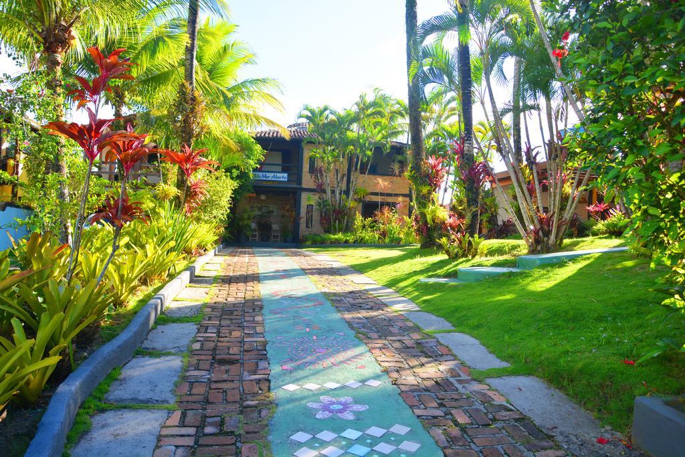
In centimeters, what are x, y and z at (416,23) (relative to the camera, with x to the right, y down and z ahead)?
(210, -581, 1377)

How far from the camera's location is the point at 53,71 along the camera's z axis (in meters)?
6.14

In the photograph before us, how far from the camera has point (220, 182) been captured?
13.6 meters

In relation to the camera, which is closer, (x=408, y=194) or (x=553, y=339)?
(x=553, y=339)

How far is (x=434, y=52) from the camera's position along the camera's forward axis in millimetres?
11367

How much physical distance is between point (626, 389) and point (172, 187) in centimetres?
972

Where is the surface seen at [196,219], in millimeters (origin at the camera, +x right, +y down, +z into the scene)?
(-3921, -251, 13008)

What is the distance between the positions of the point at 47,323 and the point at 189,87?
9599 millimetres

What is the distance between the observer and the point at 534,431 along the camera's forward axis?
115 inches

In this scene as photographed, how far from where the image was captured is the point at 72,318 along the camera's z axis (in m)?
3.38

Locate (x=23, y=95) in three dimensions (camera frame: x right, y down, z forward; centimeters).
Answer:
(-348, -145, 529)

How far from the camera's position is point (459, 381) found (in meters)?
3.74

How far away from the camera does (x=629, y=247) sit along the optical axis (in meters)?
7.19

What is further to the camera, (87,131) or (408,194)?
(408,194)

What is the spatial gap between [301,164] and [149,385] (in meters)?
22.9

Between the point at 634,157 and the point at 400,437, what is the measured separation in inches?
81.1

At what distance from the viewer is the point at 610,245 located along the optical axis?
8.92 m

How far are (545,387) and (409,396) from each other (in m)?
1.03

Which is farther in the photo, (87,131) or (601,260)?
(601,260)

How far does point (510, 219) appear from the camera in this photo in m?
17.1

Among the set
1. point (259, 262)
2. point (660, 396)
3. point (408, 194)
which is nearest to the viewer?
point (660, 396)

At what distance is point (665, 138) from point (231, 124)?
1516 centimetres

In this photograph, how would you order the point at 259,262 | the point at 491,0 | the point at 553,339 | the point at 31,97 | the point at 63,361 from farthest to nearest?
the point at 259,262
the point at 491,0
the point at 31,97
the point at 553,339
the point at 63,361
